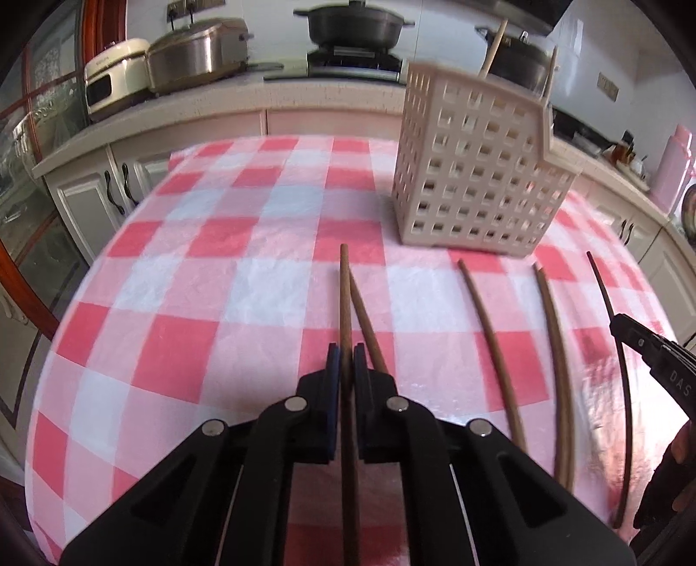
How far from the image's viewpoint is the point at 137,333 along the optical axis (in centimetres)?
14.9

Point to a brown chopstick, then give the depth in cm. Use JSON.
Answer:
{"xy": [345, 295], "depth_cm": 17.5}

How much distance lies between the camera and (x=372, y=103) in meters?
0.341

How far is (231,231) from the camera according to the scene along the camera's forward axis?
22.3 centimetres

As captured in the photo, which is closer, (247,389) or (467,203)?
(247,389)

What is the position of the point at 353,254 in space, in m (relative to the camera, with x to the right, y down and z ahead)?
(0.005, -0.025, 0.212)

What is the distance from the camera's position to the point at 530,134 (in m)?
0.132

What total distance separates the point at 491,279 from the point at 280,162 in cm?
28.9

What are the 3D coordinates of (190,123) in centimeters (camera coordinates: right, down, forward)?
(-27.8, -29.0, 35.4)

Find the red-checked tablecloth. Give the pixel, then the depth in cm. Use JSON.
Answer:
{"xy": [217, 284], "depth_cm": 18.3}

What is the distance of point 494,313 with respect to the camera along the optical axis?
0.181 metres

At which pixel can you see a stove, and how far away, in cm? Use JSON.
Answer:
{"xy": [354, 63], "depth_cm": 45.1}

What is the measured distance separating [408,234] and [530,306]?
123 mm

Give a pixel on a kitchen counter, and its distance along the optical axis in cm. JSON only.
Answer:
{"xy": [261, 94], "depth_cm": 32.4}

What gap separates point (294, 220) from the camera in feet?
0.777

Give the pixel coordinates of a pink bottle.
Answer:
(671, 170)

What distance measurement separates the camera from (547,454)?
109mm

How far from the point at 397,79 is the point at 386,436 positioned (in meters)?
0.630

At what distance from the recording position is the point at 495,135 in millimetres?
139

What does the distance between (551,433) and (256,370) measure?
19.5 centimetres

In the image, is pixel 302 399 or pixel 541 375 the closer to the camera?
pixel 302 399

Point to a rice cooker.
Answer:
[112,74]
